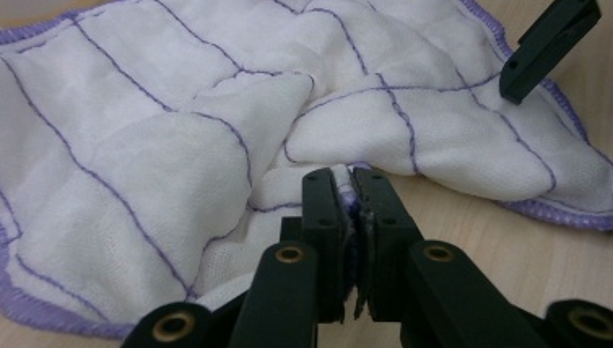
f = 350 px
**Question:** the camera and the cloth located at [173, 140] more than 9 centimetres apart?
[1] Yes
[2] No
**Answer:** [1] Yes

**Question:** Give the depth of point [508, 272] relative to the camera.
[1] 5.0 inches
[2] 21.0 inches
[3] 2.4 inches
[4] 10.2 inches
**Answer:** [1] 5.0 inches

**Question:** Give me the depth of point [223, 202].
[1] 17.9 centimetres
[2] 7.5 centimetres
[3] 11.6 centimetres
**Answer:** [3] 11.6 centimetres

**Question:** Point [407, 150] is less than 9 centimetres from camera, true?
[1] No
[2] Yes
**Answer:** [1] No

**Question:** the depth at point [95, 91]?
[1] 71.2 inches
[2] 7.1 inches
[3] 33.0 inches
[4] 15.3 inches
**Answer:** [2] 7.1 inches

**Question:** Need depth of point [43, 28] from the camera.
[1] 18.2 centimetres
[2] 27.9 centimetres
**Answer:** [1] 18.2 centimetres

